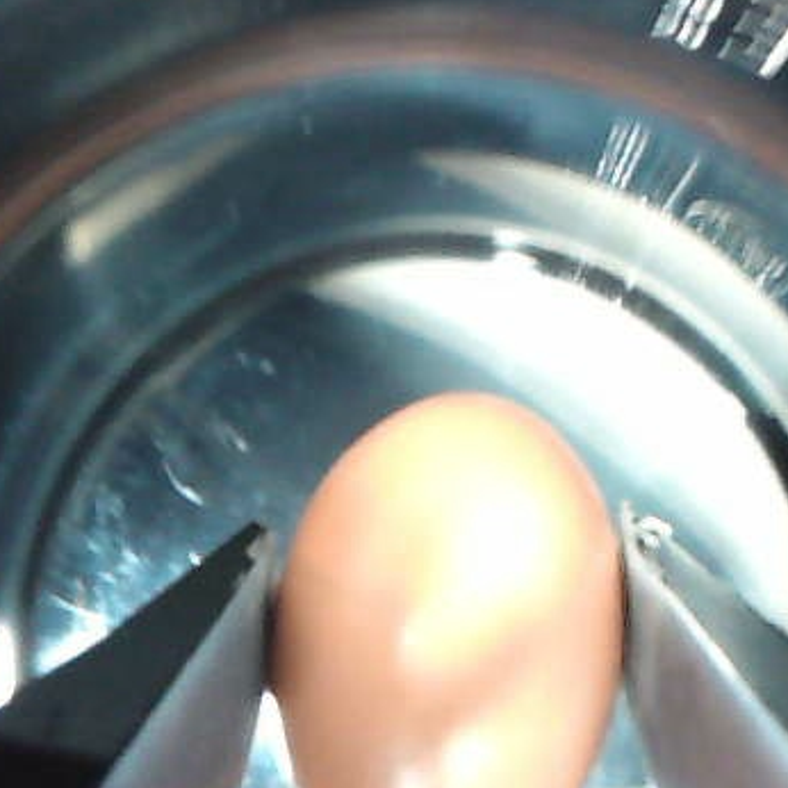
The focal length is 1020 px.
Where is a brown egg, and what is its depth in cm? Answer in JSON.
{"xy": [449, 613], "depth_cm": 10.2}
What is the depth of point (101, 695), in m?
0.09
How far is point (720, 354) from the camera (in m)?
0.18
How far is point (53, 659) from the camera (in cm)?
17.2
